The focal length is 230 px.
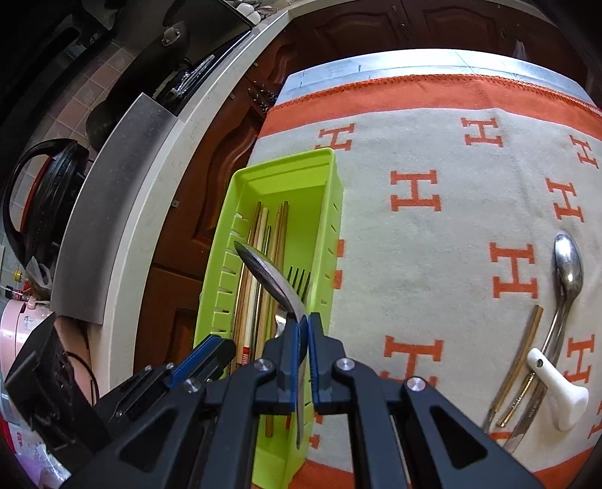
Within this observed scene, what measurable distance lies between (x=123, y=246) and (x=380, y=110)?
36.9 cm

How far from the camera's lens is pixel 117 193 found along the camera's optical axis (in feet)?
0.783

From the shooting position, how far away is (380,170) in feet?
0.674

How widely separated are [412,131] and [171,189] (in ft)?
1.000

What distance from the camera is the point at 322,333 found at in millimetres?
106

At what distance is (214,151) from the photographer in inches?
13.46

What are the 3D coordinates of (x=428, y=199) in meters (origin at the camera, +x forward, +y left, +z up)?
(0.175, -0.111, 0.053)

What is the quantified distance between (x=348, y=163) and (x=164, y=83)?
2.118 feet

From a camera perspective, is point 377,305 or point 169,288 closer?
point 377,305

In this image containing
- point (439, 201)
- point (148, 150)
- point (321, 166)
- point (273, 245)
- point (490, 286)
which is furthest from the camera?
point (148, 150)

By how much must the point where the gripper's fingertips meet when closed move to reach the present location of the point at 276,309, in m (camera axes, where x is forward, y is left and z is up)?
(0.084, 0.025, -0.010)

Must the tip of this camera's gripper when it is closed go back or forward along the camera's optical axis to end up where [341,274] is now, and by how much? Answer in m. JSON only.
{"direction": "forward", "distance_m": 0.066}

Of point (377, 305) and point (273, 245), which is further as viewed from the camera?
point (273, 245)

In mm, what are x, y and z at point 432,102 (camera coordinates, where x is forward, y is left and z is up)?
(195, -157, 189)

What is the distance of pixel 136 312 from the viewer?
0.233 m

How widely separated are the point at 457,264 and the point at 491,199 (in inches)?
2.84

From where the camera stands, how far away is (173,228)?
0.296 metres

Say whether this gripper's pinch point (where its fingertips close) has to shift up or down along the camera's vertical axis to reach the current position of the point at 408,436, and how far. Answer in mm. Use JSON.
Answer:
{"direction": "down", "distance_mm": 20}

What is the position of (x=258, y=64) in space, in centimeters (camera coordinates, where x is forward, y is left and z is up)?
(37.7, 9.9, 44.3)

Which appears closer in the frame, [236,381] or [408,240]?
[236,381]

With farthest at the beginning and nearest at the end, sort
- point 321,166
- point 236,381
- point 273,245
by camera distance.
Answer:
point 273,245
point 321,166
point 236,381

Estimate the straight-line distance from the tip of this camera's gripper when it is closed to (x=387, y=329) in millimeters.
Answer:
75

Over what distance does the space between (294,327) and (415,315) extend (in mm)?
101

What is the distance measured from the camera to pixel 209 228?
36.3cm

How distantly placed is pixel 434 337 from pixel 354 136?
22.1cm

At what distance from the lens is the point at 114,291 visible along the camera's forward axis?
218 mm

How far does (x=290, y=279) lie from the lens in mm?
216
